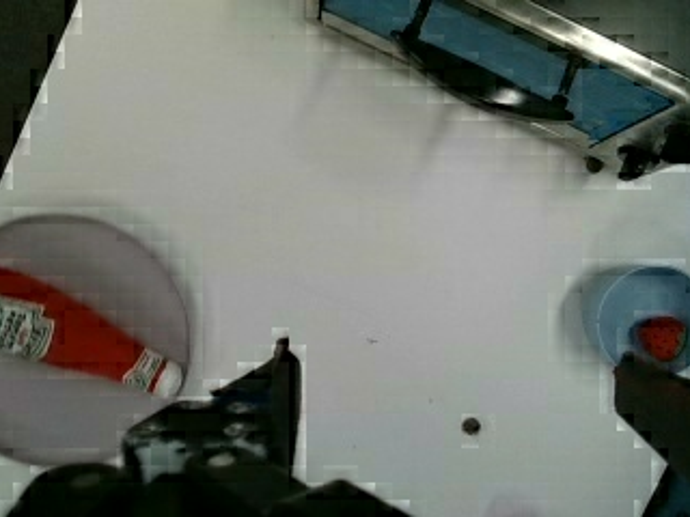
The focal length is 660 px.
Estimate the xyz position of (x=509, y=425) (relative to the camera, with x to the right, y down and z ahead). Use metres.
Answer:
(0.147, 0.149, 0.601)

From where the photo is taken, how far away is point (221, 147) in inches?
23.05

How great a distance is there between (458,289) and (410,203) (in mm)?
88

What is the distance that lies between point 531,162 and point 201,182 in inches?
11.63

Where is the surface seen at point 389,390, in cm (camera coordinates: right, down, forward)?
(4.0, 11.9, 59.7)

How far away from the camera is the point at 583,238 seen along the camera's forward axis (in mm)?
603

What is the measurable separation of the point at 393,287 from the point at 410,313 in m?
0.028

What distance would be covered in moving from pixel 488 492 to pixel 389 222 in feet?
0.841

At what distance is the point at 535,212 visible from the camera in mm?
602

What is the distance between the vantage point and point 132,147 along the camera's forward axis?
22.90 inches

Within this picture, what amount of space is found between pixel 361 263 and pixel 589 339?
0.215 m

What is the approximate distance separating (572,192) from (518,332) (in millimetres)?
135

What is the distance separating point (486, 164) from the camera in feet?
1.967

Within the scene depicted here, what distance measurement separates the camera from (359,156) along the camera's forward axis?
593 millimetres

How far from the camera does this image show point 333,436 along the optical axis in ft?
1.950

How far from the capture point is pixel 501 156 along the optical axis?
0.600 m

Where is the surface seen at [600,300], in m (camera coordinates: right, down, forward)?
(0.226, 0.037, 0.596)

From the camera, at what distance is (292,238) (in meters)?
0.591
